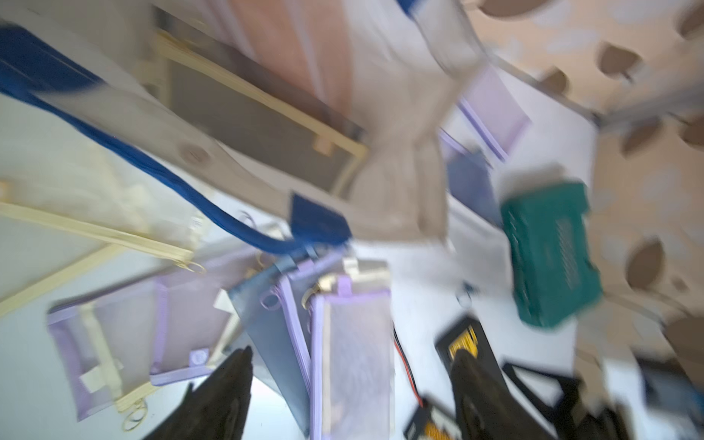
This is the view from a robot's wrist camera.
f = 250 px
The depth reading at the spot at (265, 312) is 13 in.
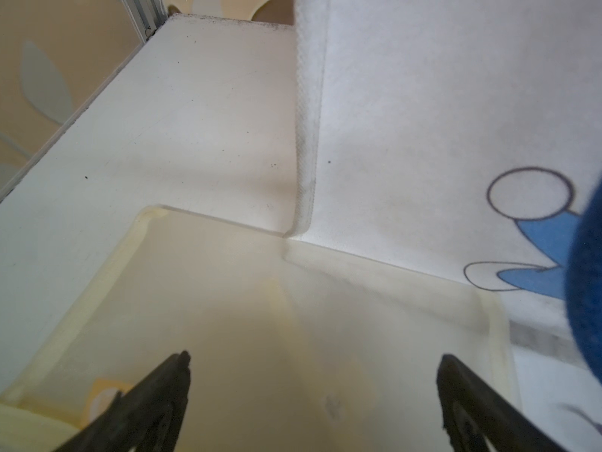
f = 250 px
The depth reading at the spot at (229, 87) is 11 in.
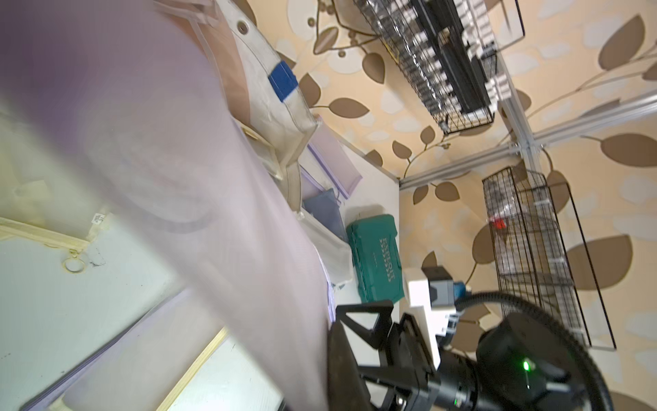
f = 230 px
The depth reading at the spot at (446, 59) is 13 in.
